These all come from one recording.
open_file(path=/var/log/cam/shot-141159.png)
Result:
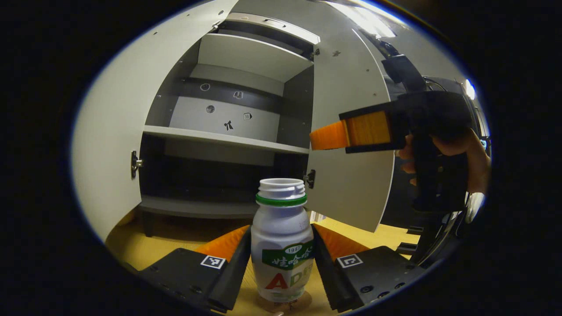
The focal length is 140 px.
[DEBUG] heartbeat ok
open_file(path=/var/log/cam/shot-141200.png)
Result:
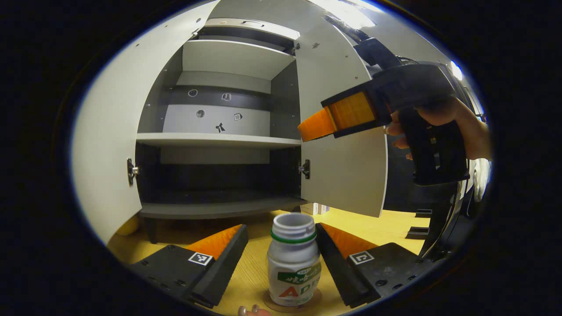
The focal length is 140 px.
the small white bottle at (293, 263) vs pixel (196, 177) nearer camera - the small white bottle at (293, 263)
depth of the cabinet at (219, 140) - 0.31 m
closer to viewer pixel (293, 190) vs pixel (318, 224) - pixel (318, 224)
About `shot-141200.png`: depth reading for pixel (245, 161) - 0.59 m
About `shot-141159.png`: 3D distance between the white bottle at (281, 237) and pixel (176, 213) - 0.29 m
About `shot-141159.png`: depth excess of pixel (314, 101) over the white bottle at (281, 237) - 0.37 m
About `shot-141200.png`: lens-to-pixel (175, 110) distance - 0.46 m
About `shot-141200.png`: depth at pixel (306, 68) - 0.41 m
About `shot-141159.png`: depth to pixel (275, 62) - 0.51 m
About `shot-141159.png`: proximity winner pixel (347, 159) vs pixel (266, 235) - pixel (266, 235)
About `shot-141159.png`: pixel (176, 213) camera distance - 0.24 m
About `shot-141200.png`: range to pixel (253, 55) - 0.45 m
